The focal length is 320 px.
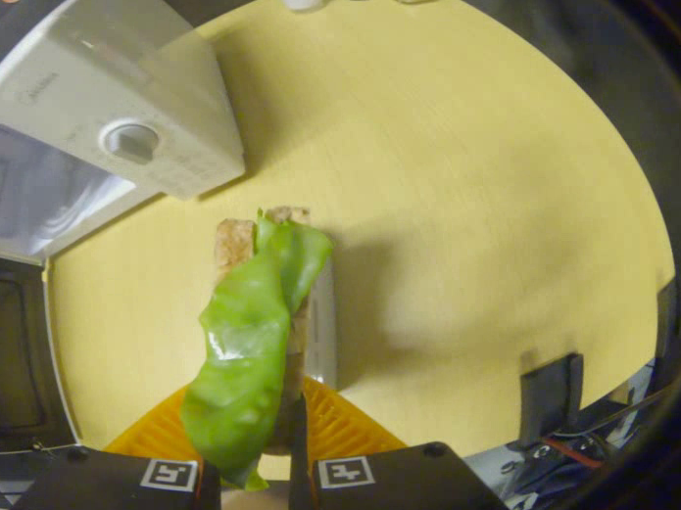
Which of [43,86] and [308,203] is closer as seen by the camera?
[43,86]

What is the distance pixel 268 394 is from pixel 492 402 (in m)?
0.23

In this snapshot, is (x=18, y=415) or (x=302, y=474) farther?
(x=18, y=415)

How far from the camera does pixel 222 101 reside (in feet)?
0.98

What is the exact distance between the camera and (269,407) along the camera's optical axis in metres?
0.09

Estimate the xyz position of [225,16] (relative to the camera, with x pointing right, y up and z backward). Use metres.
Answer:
(-0.168, 0.518, -0.402)

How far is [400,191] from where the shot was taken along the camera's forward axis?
0.929 feet

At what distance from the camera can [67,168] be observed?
10.86 inches

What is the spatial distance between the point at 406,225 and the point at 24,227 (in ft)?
1.75

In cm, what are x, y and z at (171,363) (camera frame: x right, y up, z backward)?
(-17.6, -14.0, -29.0)

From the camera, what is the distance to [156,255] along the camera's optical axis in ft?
1.06

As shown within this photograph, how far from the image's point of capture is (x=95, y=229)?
0.35 meters

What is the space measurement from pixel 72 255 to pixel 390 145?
479 millimetres

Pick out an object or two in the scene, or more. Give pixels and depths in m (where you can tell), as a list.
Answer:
- sandwich [235,241]: 0.129 m
- black stand [552,397]
- white microwave [112,84]: 0.134 m
- wooden table [454,182]: 0.275 m

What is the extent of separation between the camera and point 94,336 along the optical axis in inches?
12.49

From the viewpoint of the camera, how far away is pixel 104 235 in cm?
34.7

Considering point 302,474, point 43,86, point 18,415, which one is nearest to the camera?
point 302,474

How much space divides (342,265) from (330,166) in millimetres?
112
